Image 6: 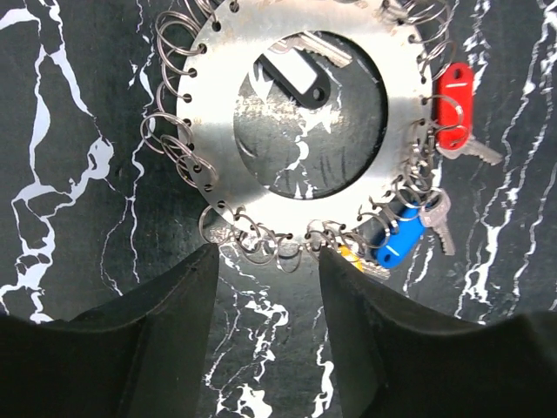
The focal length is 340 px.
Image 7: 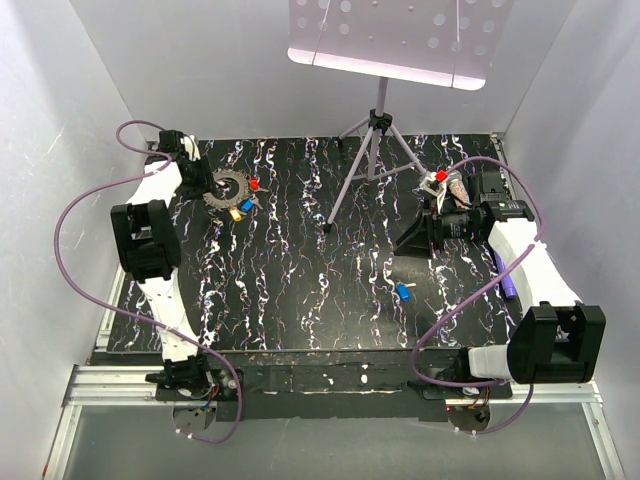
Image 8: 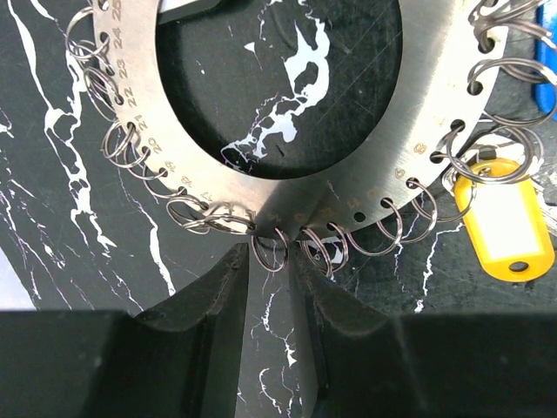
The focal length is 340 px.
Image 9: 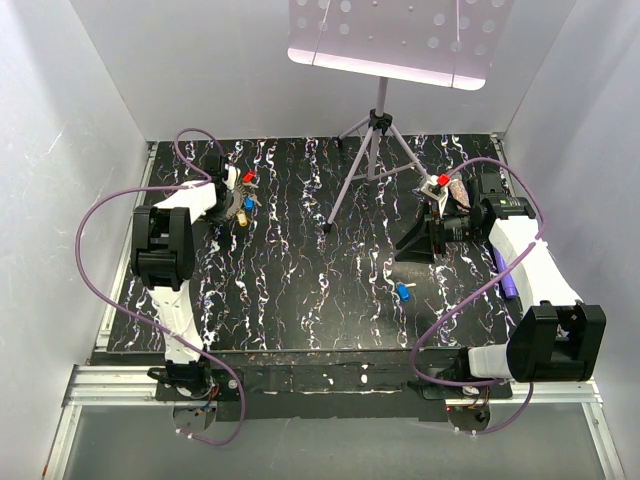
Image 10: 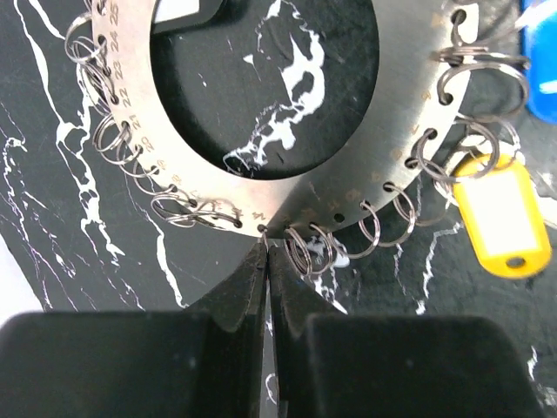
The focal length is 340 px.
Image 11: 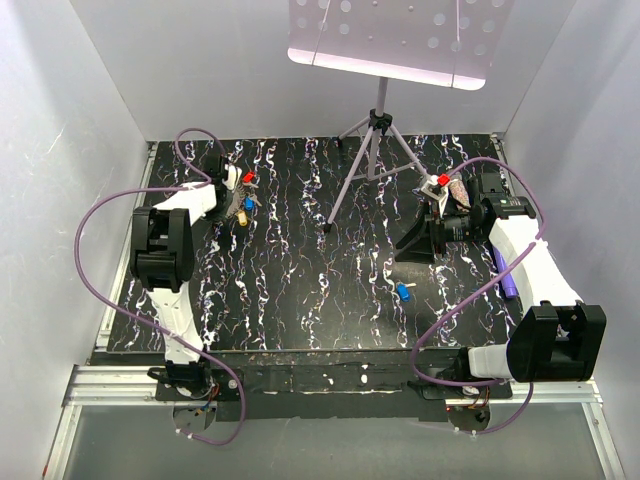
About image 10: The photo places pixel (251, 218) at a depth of 14.8 cm.
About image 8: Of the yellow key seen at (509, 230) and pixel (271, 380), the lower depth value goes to the yellow key seen at (509, 230).
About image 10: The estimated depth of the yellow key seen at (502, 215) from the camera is 11.4 cm.
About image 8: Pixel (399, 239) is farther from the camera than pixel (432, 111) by 2.4 cm.
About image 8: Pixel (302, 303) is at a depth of 10.1 cm.
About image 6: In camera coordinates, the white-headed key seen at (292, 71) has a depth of 16.8 cm.
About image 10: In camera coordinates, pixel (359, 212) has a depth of 13.0 cm.
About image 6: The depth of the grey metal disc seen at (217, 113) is 16.3 cm.
